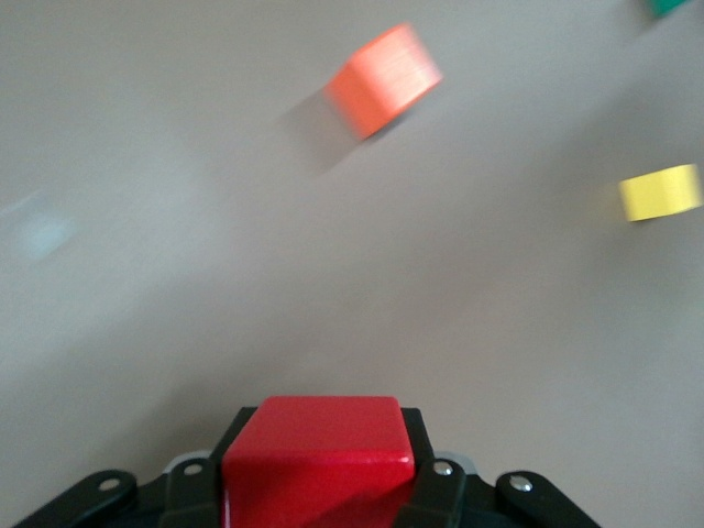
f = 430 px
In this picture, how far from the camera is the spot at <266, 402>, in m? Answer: 0.143m
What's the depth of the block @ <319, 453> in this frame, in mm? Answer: 108mm
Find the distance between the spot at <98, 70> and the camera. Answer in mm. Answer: 257mm
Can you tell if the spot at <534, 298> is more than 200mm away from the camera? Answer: yep
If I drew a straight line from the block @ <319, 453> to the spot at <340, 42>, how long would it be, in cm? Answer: 32.3cm
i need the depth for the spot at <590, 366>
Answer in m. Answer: 0.429m
